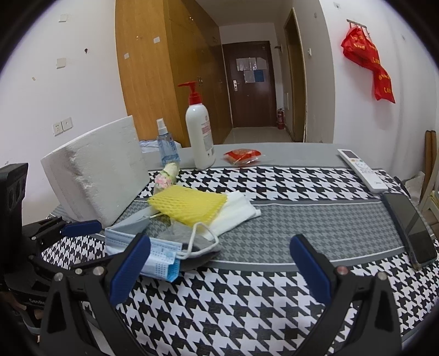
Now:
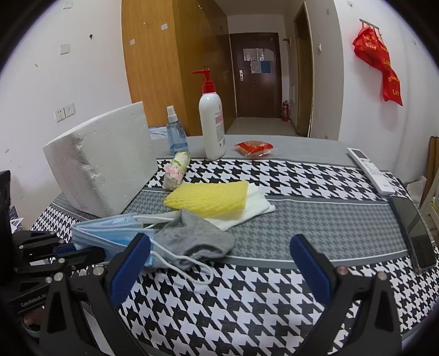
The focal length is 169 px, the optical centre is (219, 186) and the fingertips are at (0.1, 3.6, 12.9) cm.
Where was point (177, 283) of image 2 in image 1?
[181, 291]
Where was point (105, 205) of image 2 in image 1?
[98, 214]
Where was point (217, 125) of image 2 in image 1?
[204, 135]
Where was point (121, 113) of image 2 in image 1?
[113, 127]
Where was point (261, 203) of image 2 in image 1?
[247, 208]
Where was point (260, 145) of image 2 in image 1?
[248, 153]
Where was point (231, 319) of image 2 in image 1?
[238, 325]
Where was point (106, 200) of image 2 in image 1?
[99, 209]
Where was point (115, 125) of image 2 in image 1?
[107, 138]
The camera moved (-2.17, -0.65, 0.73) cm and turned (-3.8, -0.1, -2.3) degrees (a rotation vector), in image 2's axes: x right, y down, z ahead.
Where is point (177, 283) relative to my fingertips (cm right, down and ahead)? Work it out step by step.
Same point in image 1: (181, 291)
Lens distortion: too large to triangulate
Depth by eye ≈ 15.4 cm
Right of the camera ≈ -4.5 cm
Down from the camera ≈ 10.4 cm
Offset = (right, down, depth) - fingertips = (-4.5, 10.4, 15.4) - (0.1, 3.6, 12.9) = (-4.6, 6.8, 2.5) cm
Between the fingers? no
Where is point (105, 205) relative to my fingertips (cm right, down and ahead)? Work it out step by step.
Same point in image 1: (98, 214)
Lens distortion: too large to triangulate
Depth by eye ≈ 21.9 cm
Right of the camera ≈ -17.9 cm
Down from the camera ≈ 3.1 cm
Offset = (right, down, depth) - fingertips = (-17.9, 3.1, 21.9) - (0.1, 3.6, 12.9) = (-18.0, -0.5, 9.0) cm
Between the fingers? no
